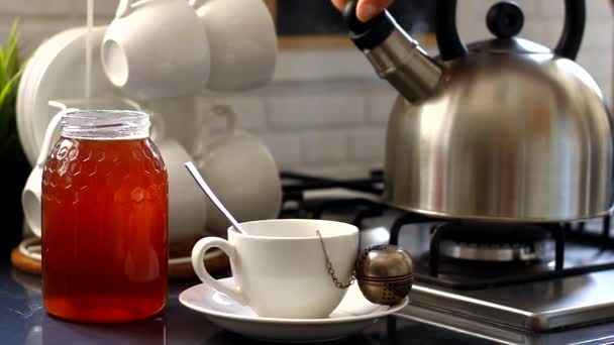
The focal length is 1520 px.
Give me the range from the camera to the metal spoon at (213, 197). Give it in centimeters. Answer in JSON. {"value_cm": 112.4}
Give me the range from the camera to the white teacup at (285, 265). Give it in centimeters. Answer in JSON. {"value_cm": 107.2}
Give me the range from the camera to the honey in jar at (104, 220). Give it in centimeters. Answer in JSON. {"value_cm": 113.3}
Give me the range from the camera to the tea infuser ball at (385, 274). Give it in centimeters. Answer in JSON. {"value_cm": 109.2}
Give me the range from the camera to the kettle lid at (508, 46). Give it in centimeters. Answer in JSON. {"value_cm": 135.9}
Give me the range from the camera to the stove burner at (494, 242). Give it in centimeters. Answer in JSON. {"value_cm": 133.6}
